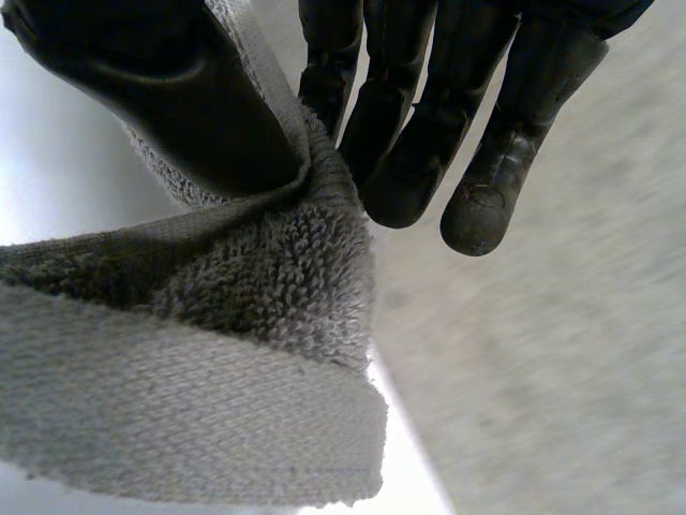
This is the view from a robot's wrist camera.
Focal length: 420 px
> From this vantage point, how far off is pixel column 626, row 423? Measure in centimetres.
48.4
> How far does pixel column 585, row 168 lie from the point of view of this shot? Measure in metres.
0.515
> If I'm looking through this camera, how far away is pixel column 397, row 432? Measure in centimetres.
56.7
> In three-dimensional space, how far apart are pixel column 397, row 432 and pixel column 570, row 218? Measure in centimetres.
35.7
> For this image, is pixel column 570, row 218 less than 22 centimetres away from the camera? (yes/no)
no
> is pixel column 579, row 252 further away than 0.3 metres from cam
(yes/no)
yes
